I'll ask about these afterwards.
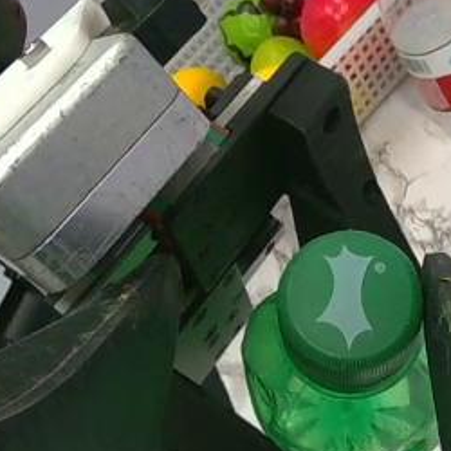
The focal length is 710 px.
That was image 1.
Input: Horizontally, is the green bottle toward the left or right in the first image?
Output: right
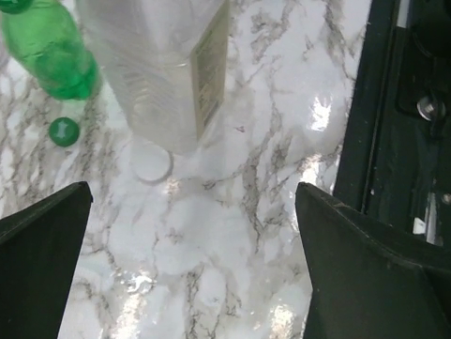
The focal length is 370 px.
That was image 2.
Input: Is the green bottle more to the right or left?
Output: left
